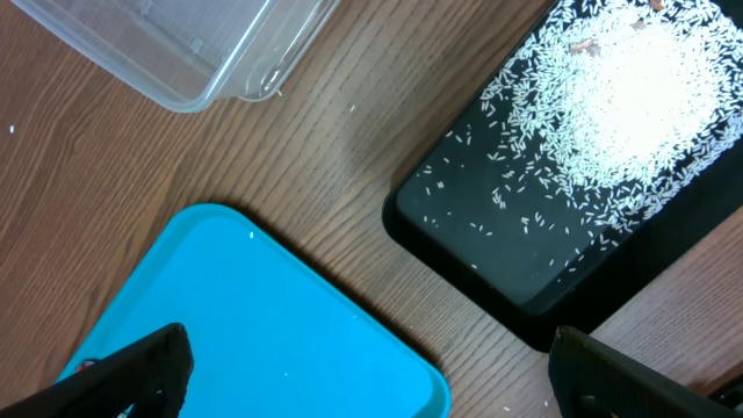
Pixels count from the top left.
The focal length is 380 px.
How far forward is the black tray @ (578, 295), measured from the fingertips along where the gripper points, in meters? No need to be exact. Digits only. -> 0.18
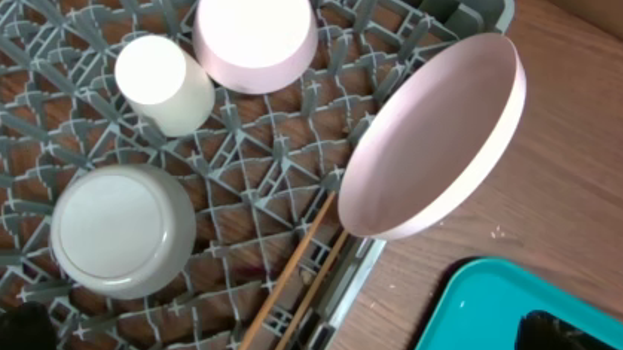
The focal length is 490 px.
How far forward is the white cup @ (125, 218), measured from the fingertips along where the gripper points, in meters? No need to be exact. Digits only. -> 0.25
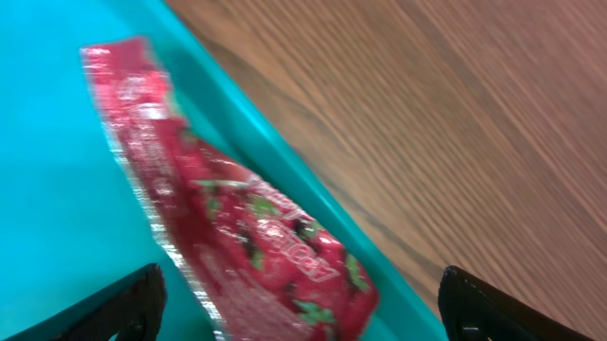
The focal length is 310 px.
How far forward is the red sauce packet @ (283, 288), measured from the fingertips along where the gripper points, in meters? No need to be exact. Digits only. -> 0.01
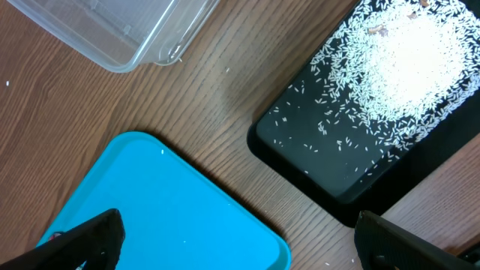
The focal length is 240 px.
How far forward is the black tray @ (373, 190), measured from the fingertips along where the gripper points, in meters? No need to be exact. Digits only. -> 0.18
